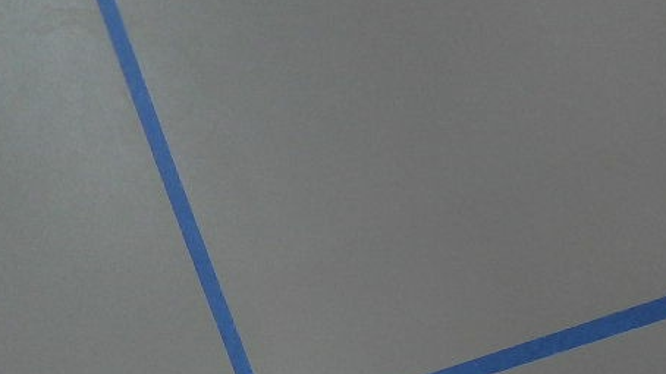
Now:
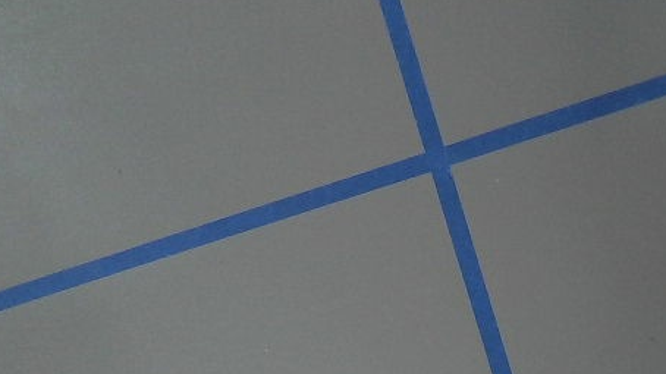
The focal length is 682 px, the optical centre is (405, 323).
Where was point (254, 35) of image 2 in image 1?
[107, 328]
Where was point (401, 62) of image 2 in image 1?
[229, 350]
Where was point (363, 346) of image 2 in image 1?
out of view
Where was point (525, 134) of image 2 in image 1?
out of view
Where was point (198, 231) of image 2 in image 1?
out of view
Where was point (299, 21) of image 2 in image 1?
[142, 315]
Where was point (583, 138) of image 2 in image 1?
out of view
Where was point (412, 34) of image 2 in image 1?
[237, 325]
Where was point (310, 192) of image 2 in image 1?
out of view
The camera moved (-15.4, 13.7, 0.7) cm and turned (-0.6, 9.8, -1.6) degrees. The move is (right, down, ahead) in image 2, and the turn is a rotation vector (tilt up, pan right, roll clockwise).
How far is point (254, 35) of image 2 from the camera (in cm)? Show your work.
In image 1: (107, 328)
Lens distortion: small
Without the rotation = (107, 328) rotated by (0.6, -9.8, 1.6) degrees = (-45, 310)
Parallax in x = -45 - 254 = -299 px
Pixels from centre = -45 - 405 = -450 px
Depth = (focal length × move right - pixels from centre × move ahead) / parallax = (682 × (-15.4) - (-450) × 0.7) / (-299) = (-10502.8 - (-315)) / (-299) = -10187.8 / (-299) = 34.1 cm
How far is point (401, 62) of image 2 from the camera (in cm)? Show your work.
In image 1: (229, 350)
Lens distortion: small
Without the rotation = (229, 350) rotated by (0.6, -9.8, 1.6) degrees = (97, 337)
Parallax in x = 97 - 401 = -304 px
Pixels from centre = 97 - 405 = -308 px
Depth = (focal length × move right - pixels from centre × move ahead) / parallax = (682 × (-15.4) - (-308) × 0.7) / (-304) = (-10502.8 - (-215.6)) / (-304) = -10287.2 / (-304) = 33.8 cm
